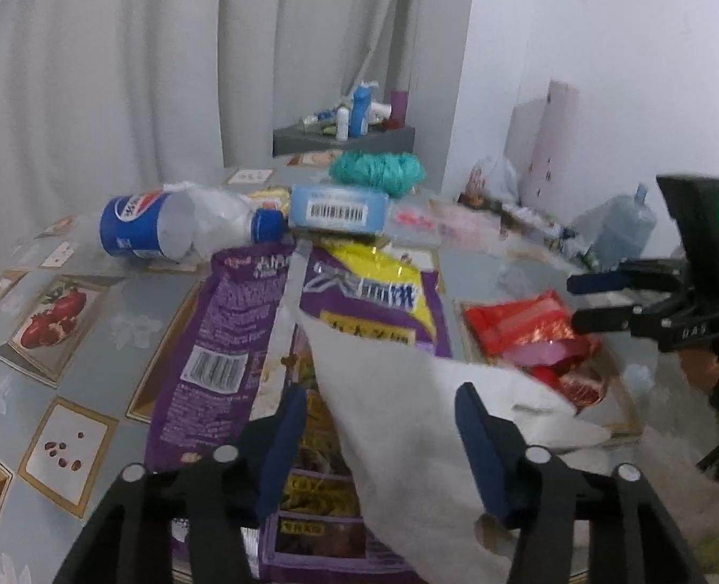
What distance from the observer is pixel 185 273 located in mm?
279

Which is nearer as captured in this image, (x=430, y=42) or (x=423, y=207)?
(x=423, y=207)

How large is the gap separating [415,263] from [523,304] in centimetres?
11.1

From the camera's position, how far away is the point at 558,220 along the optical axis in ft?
5.03

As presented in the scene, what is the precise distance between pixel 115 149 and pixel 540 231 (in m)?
1.71

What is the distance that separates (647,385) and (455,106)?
137.5 cm

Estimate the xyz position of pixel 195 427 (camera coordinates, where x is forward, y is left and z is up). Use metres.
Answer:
(0.145, 0.086, -0.069)

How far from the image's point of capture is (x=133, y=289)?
0.26m

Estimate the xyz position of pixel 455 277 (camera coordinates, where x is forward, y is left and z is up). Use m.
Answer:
(0.291, -0.087, 0.014)

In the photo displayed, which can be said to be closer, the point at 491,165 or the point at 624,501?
the point at 624,501

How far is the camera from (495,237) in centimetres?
35.7

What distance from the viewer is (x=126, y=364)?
0.19m

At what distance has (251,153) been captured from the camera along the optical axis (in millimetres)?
1045

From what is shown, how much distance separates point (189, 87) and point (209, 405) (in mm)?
1054

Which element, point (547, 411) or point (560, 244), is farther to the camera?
point (560, 244)

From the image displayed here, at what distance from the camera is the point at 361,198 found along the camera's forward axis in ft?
0.87

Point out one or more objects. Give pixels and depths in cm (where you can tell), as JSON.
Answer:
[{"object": "red wrapper", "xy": [526, 322], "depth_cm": 21.3}, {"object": "crumpled white sheet", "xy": [403, 434]}, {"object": "Pepsi bottle", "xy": [164, 226], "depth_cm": 24.7}, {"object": "blue tissue pack", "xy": [340, 210], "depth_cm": 25.5}]

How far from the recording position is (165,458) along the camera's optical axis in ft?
0.43
